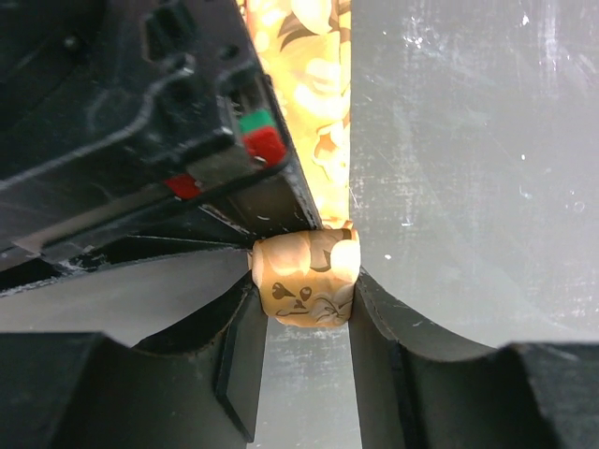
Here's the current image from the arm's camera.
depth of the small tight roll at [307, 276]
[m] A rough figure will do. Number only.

0.12

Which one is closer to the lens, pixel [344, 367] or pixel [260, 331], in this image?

pixel [260, 331]

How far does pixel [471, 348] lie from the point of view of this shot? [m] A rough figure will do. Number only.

0.07

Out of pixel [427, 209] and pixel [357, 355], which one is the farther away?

pixel [427, 209]

